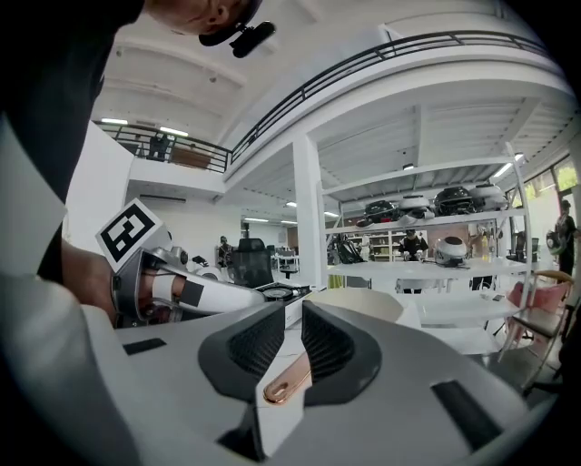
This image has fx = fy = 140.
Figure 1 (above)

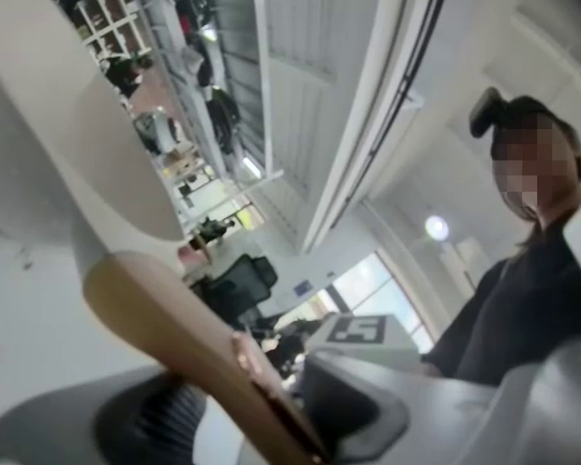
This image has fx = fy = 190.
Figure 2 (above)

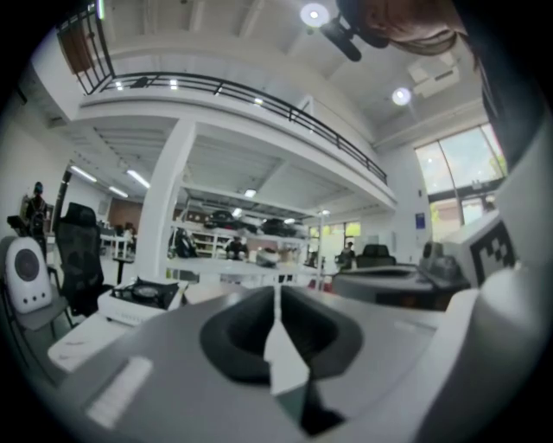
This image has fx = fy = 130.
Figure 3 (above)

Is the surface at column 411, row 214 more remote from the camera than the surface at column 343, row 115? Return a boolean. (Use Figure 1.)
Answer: False
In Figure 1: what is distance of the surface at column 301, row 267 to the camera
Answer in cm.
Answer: The scene depth at the surface at column 301, row 267 is 145.4 centimetres.
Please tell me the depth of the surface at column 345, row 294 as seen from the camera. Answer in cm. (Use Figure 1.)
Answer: Relative to the camera, the surface at column 345, row 294 sits at a depth of 48.0 centimetres.
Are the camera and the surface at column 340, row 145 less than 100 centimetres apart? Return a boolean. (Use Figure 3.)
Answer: False
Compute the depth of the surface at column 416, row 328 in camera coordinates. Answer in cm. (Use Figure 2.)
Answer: The camera sees the surface at column 416, row 328 at a depth of 454.8 centimetres.
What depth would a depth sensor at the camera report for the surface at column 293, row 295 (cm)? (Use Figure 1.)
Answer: The scene depth at the surface at column 293, row 295 is 50.8 centimetres.
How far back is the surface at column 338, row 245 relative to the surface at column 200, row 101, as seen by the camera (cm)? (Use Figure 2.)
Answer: Compared with the surface at column 200, row 101, the surface at column 338, row 245 is farther from the lens by 431.0 centimetres.
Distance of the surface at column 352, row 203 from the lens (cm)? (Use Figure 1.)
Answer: In camera coordinates, the surface at column 352, row 203 has a depth of 175.5 centimetres.
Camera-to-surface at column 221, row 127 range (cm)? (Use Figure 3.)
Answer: The distance between the lens and the surface at column 221, row 127 is 125.9 centimetres.
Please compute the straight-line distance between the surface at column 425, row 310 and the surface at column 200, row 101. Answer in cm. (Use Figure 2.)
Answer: Between the surface at column 425, row 310 and the surface at column 200, row 101, the distance is 629.4 centimetres.
